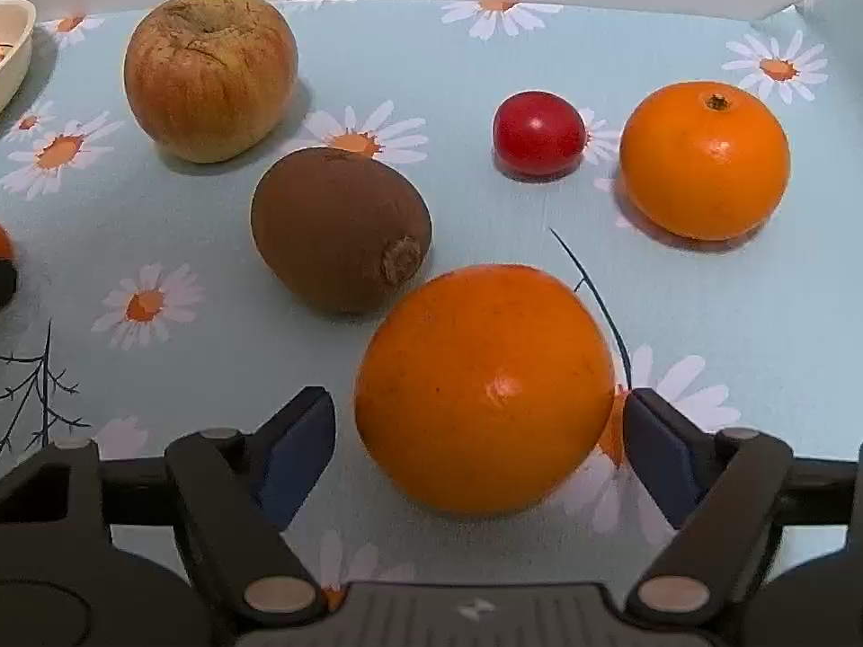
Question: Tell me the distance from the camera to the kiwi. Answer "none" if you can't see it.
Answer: 18.8 cm

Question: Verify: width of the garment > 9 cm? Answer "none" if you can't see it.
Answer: none

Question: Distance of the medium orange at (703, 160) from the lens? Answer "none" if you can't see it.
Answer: 19.6 cm

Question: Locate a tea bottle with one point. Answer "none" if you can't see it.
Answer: none

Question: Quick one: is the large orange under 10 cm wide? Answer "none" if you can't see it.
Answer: yes

